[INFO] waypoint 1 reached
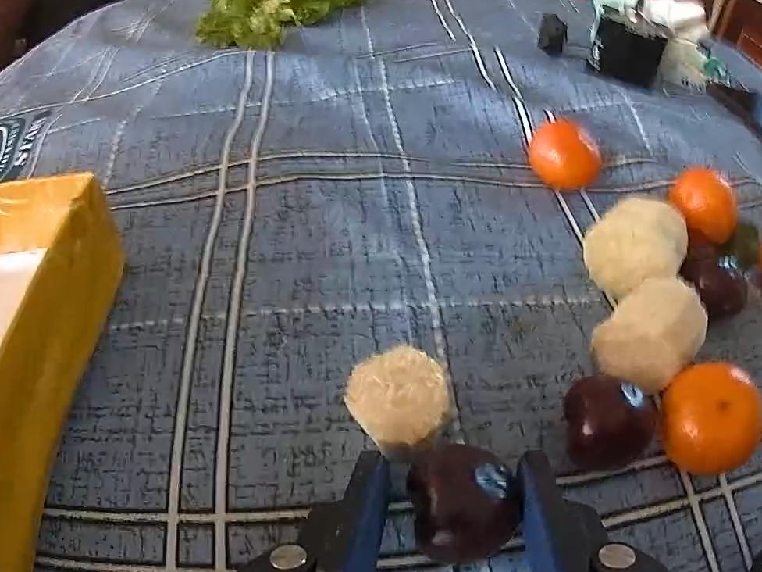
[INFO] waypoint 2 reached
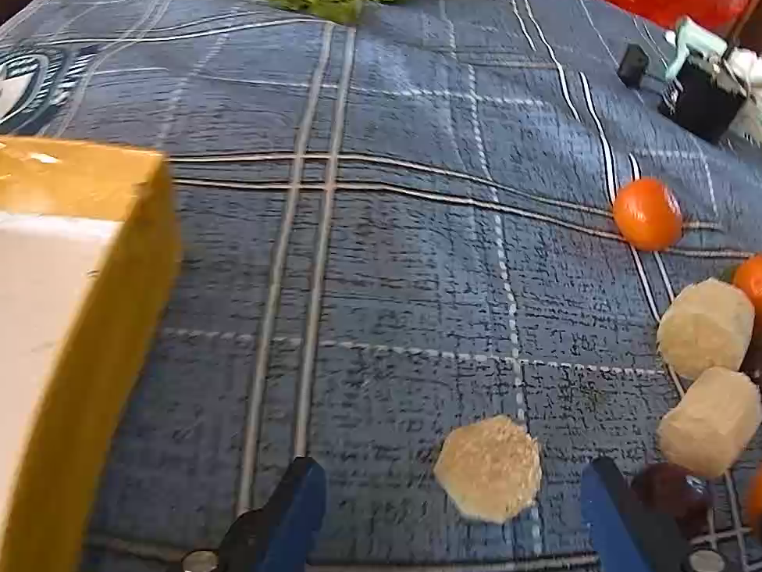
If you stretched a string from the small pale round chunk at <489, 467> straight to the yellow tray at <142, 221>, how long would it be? approx. 11.9 centimeters
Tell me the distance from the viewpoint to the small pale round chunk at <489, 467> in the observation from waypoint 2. approx. 12.5 centimeters
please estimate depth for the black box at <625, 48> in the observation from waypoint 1 approx. 29.1 centimeters
